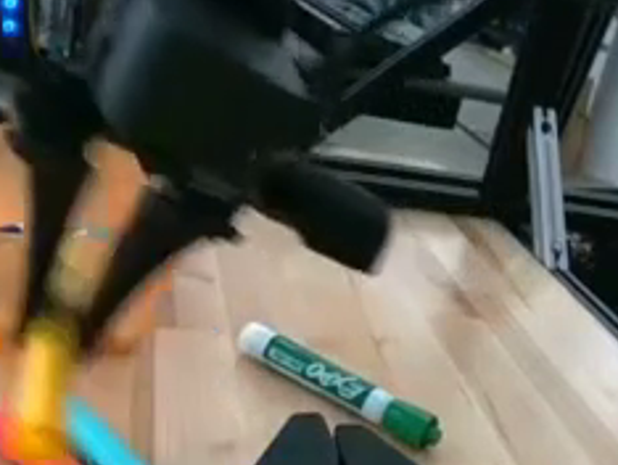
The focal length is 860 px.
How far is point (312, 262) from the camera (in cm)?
61.6
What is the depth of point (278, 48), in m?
0.246
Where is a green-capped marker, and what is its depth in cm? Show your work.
Location: (405, 421)
Edges: (242, 335), (440, 440)
Apparent size = √((440 - 242)² + (440 - 335)²) = 224 px
Physical size ≈ 12.0 cm
Depth = focal length · physical size / apparent size = 860 · 12.0 / 224 = 46.1 cm
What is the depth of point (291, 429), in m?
0.103
